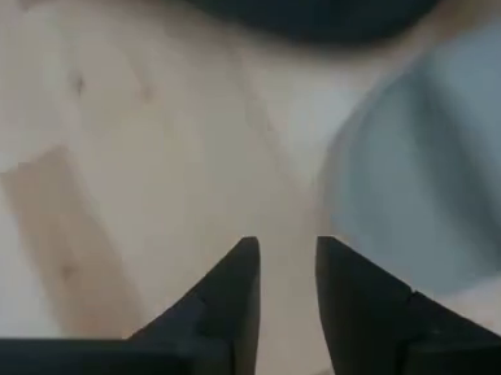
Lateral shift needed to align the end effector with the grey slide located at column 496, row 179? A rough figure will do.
Right: 8 cm.
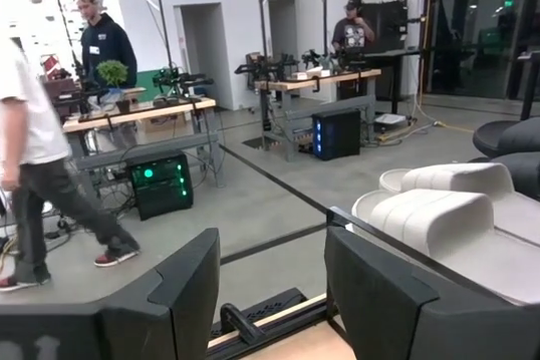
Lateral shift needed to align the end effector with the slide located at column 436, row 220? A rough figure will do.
Right: 17 cm.
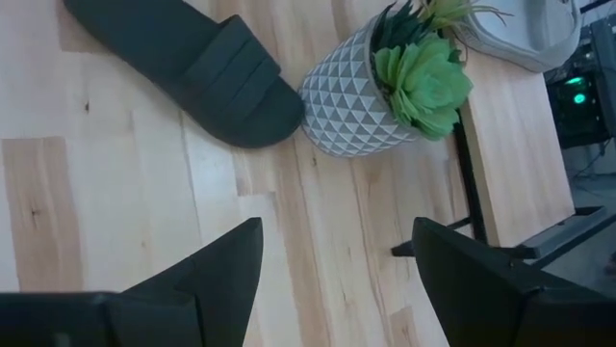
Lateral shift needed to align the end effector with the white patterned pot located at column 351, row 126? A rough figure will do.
Right: 3 cm.
